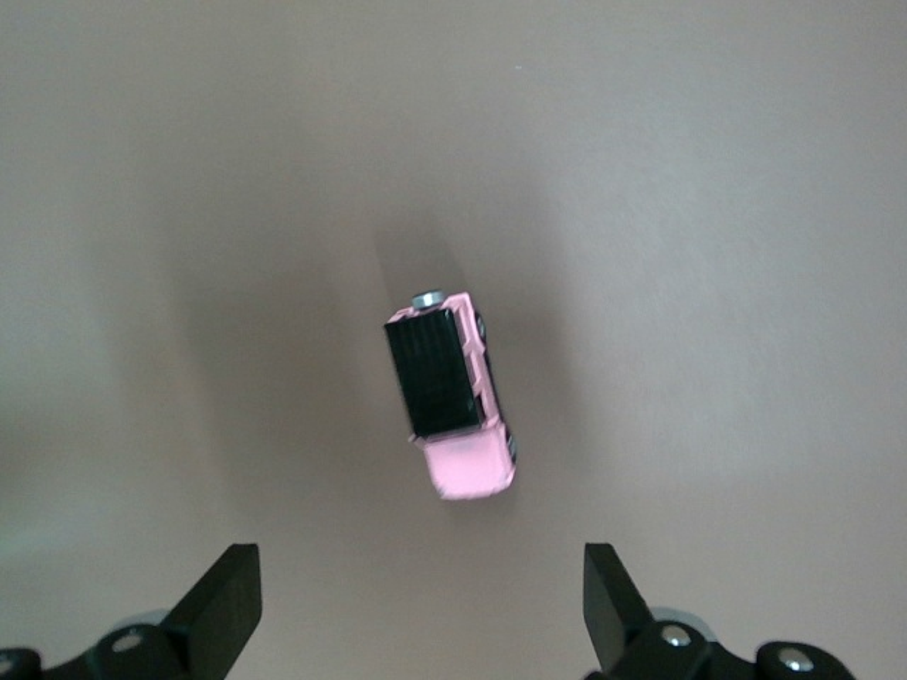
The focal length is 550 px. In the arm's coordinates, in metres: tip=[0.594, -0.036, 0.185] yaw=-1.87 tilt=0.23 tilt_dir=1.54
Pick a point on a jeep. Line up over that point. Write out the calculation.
Jeep: at (447, 397)
Going straight down, the gripper lands at: (495, 424)
Gap right in the image ≈ -0.021 m
Gap up in the image ≈ 0.019 m
Image right, in the arm's axes = (cos(yaw), sin(yaw)) = (cos(-1.87), sin(-1.87)) = (-0.295, -0.956)
Image up, in the arm's axes = (-sin(yaw), cos(yaw)) = (0.956, -0.295)
Move = gap right × image right + gap up × image up = -0.021 × (-0.295, -0.956) + 0.019 × (0.956, -0.295) = (0.024, 0.014) m
New position = tip + move = (0.594, -0.036) + (0.024, 0.014) = (0.618, -0.022) m
Distance to move = √(0.024² + 0.014²) = 0.028 m
Already lined up (within 0.02 m)? 0.028 ≥ 0.02, so no
